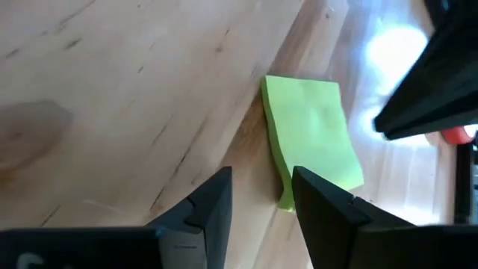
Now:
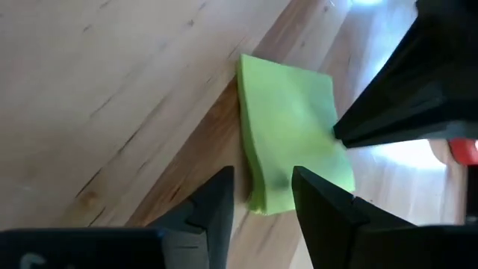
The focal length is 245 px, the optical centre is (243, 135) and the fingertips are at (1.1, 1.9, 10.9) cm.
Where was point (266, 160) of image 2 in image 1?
[291, 162]
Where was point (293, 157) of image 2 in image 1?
[312, 158]
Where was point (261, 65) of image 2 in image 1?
[280, 81]
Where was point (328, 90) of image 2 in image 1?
[336, 94]
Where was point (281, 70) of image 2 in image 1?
[296, 83]
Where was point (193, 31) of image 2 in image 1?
[221, 56]
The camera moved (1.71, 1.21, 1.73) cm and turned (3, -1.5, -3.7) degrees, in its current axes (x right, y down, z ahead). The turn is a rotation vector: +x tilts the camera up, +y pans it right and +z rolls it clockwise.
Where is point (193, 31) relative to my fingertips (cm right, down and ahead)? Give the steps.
Same point in image 1: (221, 56)
Lens distortion: small
Without the rotation = (221, 56) rotated by (-3, 1.5, 3.7) degrees = (232, 69)
Shift in x = 232 - 193 = 39 px
Pixels from centre = 232 - 243 = -11 px
Depth = (focal length * move right - pixels from centre * move ahead) / shift = (245 * 1.71 - (-11) * 1.73) / 39 = (418.95 - (-19.03)) / 39 = 437.98 / 39 = 11.2 cm
Right of the camera = (x - centre x) * depth / focal length = (193 - 243) * 11.2 / 245 = -2.3 cm
Down from the camera = (y - centre y) * depth / focal length = (31 - 135) * 11.2 / 245 = -4.8 cm
From the fingertips = (right, down, depth) - fingertips = (-2.3, -4.8, 11.2) - (1.1, 1.9, 10.9) = (-3.4, -6.7, 0.3) cm
If I closed now, would that point be between the fingertips? no
